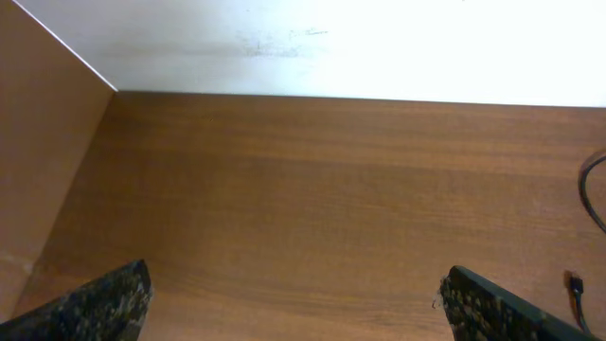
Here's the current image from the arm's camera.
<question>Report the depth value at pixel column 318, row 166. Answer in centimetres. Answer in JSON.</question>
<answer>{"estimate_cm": 60.5}</answer>
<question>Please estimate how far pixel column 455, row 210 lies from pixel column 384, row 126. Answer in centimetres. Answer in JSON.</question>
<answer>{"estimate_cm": 20.8}</answer>
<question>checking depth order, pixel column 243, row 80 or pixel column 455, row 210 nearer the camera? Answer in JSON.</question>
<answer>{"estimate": "pixel column 455, row 210"}</answer>
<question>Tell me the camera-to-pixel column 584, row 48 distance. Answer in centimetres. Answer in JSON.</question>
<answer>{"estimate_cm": 46.7}</answer>
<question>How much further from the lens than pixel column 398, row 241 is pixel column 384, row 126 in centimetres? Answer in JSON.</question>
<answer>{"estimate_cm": 9.3}</answer>
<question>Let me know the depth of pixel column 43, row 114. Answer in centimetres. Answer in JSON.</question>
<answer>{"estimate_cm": 59.9}</answer>
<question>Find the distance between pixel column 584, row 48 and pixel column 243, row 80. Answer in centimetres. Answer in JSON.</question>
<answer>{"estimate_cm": 59.1}</answer>
